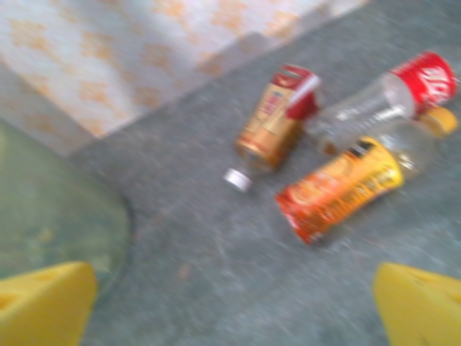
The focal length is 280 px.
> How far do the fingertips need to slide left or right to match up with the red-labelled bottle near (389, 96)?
right: 17.6 cm
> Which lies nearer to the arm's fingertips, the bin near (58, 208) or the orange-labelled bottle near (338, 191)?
the orange-labelled bottle
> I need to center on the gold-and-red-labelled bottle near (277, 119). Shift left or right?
right
